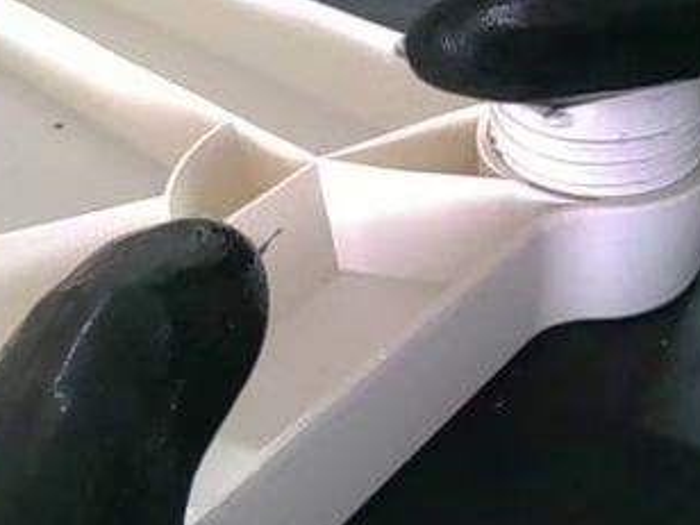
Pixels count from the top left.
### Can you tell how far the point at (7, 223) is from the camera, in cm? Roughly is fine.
About 25 cm.

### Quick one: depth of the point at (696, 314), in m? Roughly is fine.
Roughly 0.21 m.

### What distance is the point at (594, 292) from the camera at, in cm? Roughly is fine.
Somewhere near 20 cm.

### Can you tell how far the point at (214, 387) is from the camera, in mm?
Close to 89 mm.

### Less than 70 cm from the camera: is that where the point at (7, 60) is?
yes

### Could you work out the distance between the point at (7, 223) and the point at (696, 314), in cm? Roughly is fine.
About 18 cm.

